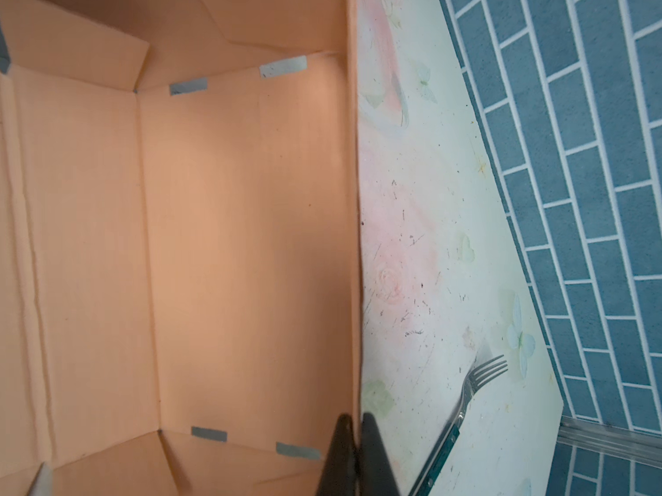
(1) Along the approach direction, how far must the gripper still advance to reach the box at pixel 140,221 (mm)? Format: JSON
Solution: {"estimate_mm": 73}
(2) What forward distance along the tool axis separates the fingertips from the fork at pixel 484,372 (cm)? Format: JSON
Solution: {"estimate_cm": 20.5}
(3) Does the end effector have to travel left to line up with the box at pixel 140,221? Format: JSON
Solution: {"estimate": true}
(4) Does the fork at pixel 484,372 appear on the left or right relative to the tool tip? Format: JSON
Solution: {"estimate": "right"}
